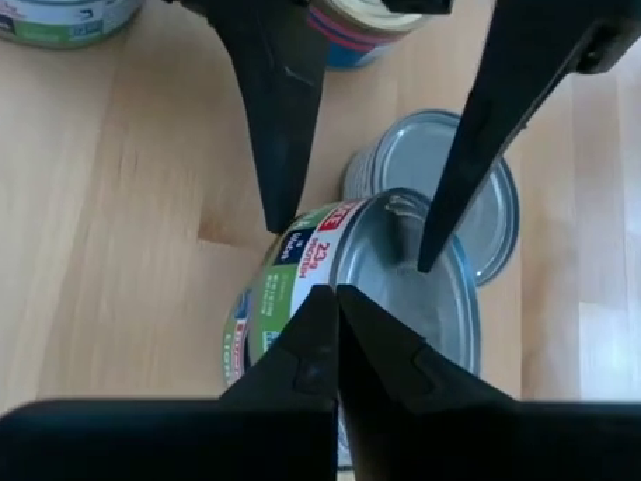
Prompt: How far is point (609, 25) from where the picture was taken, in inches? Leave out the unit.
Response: 4.1

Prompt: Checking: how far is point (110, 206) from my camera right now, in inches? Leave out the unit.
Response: 6.9

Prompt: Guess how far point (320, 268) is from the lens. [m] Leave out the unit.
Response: 0.118

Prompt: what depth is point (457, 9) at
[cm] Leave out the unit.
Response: 28.6

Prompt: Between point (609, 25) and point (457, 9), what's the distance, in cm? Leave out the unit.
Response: 20.7

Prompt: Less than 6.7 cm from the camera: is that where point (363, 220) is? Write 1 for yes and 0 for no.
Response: 0

